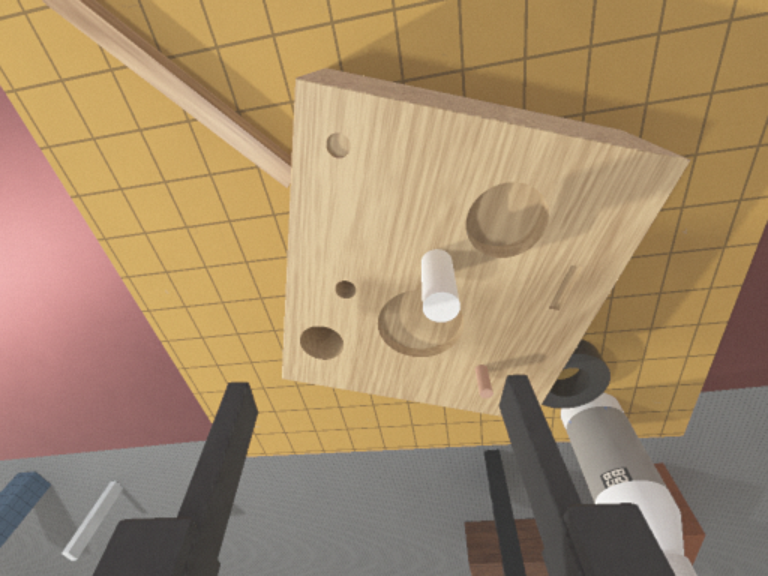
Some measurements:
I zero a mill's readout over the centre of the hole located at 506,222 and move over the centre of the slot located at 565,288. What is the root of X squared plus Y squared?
roughly 0.051 m

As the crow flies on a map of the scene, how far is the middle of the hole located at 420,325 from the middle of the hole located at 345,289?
roughly 0.048 m

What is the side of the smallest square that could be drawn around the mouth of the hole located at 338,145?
roughly 0.011 m

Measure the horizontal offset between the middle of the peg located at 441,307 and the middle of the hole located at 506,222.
roughly 0.039 m

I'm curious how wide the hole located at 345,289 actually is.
roughly 0.012 m

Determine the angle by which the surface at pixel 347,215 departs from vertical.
roughly 90°

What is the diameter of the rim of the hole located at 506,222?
roughly 0.039 m

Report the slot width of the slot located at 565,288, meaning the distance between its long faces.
roughly 0.006 m

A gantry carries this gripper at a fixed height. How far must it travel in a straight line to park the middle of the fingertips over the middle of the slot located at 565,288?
roughly 0.092 m

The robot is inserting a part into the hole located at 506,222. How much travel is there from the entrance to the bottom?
roughly 0.013 m

